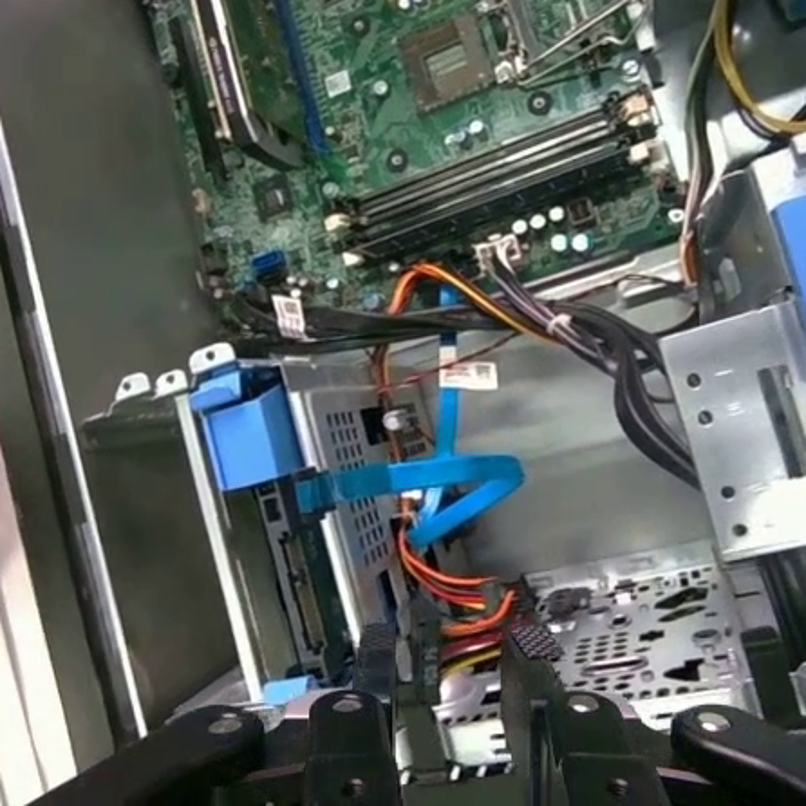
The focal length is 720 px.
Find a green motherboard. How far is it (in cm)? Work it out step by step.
Location: (452, 84)
Edge pixels: (183, 141), (646, 69)
Span in the image = sqrt((646 - 183)^2 + (141 - 69)^2) = 469 px
True span: about 25.1 cm
Depth = focal length * true span / span in the image = 720 * 25.1 / 469 = 38.5 cm
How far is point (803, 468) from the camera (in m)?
0.180
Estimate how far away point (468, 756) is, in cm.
20.3
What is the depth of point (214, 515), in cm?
24.4
